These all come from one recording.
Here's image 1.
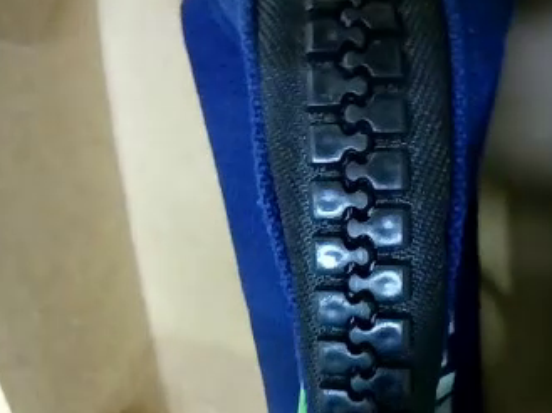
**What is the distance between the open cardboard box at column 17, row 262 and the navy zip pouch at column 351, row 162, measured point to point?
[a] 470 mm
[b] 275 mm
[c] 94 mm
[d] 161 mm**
d

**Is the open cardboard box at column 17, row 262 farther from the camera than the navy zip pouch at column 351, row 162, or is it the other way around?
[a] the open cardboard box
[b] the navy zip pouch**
a

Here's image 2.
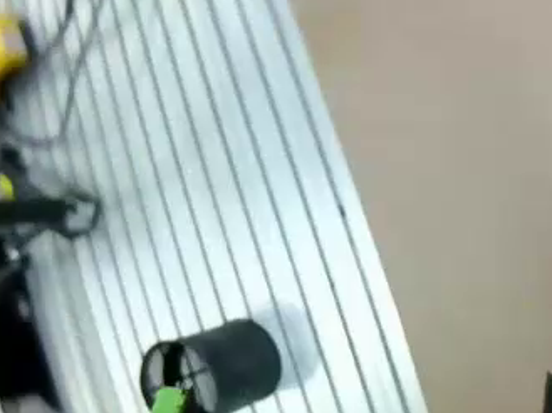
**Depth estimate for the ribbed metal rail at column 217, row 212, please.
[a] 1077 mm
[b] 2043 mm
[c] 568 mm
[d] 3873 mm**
c

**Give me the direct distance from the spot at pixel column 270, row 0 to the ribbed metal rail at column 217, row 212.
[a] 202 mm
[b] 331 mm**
a

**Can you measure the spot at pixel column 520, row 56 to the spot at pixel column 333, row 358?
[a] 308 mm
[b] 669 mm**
a

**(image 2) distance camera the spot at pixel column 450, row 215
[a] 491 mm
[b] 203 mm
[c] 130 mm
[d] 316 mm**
d

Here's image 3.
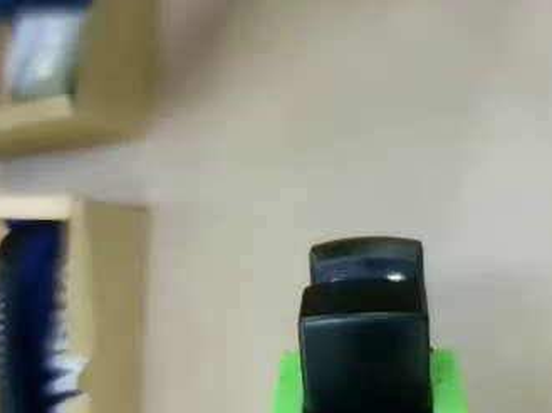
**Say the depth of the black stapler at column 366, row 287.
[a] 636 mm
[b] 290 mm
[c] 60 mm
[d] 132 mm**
d

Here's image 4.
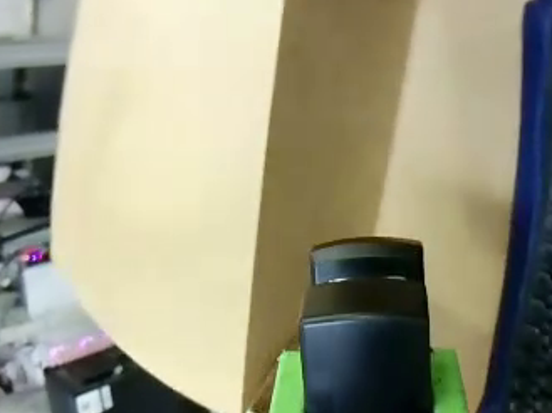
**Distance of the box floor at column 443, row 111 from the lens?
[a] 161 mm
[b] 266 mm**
b

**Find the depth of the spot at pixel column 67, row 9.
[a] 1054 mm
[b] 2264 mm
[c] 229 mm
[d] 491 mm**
b

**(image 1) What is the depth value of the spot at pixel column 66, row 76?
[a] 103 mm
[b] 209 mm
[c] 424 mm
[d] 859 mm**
b

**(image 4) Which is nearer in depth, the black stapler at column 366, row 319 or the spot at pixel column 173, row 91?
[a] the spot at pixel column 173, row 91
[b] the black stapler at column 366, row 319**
b

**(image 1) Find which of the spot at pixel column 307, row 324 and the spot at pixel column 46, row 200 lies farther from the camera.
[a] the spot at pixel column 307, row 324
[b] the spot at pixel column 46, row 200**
b

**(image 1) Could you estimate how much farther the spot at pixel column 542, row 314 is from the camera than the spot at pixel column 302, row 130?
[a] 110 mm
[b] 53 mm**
a

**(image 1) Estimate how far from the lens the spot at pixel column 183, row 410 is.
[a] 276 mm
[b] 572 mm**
a

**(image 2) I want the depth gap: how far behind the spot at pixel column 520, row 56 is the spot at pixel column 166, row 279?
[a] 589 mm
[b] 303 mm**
b

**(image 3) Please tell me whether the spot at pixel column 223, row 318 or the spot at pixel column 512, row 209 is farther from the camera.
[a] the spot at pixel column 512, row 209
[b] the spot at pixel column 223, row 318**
b

